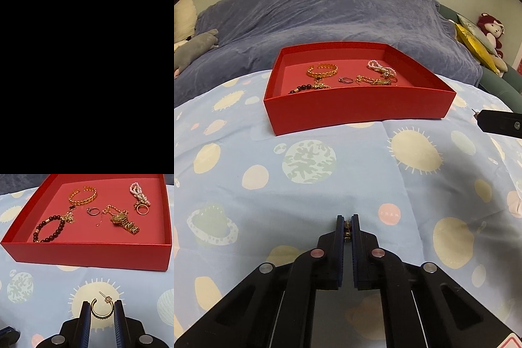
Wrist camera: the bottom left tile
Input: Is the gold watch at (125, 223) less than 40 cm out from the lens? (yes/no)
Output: Yes.
